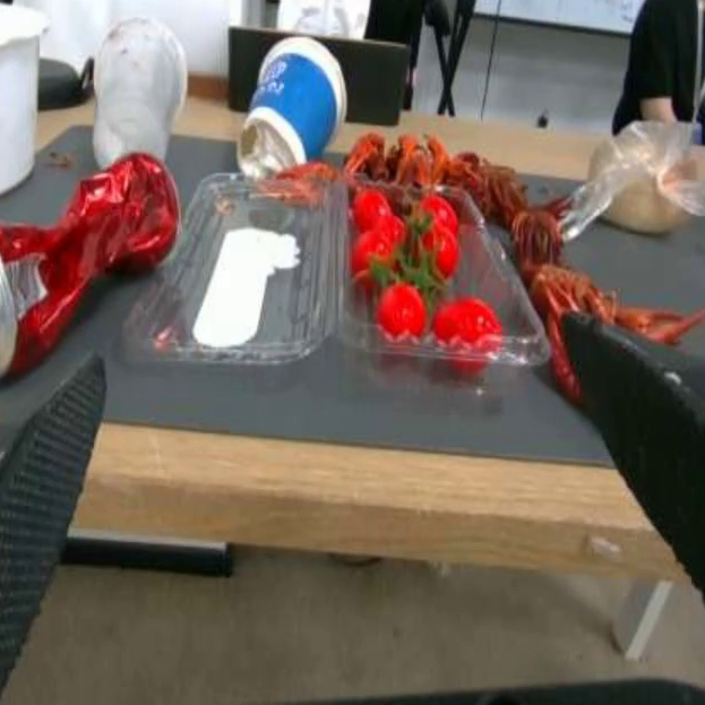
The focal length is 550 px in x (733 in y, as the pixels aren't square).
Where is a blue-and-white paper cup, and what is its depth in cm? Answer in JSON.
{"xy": [301, 97], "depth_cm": 48.2}
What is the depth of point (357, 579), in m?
1.164
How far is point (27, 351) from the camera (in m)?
0.259
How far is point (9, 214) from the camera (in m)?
0.406
